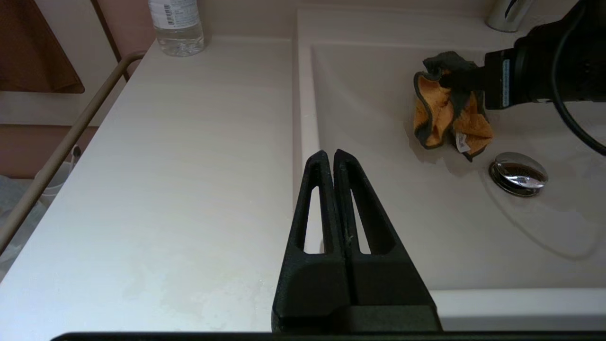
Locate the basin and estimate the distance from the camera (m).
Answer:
(435, 218), 0.374 m

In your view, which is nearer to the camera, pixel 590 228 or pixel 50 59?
pixel 590 228

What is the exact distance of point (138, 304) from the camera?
0.23m

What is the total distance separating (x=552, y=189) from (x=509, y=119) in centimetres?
11.7

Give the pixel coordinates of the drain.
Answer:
(518, 166)

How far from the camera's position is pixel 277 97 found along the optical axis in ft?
1.38

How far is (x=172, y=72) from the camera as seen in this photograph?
17.72 inches

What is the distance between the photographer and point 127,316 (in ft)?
0.75

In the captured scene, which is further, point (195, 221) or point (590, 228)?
point (590, 228)

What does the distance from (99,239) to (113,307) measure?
68 millimetres

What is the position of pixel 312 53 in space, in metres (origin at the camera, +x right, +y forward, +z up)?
(0.012, 0.389, 0.157)

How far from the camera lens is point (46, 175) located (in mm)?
347

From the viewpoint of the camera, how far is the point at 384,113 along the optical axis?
0.46 metres

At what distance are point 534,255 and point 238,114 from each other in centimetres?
39.0

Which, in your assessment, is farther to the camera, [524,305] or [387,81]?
[387,81]

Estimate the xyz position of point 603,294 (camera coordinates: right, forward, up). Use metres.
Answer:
(0.191, 0.193, -0.074)

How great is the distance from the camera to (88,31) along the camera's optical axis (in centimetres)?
53.2

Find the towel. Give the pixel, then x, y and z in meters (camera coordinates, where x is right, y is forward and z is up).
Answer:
[447,111], at (0.173, 0.363, 0.078)

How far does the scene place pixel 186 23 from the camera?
1.460 ft

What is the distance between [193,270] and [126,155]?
0.17 metres
